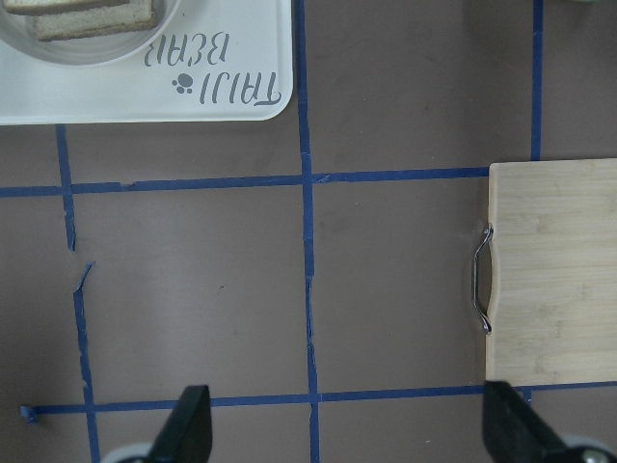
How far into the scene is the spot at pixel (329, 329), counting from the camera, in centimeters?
48.2
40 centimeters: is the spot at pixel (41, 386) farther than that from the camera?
yes
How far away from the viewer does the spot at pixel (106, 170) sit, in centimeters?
44.9
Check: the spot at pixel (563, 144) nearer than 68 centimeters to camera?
yes
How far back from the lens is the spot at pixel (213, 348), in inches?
18.9
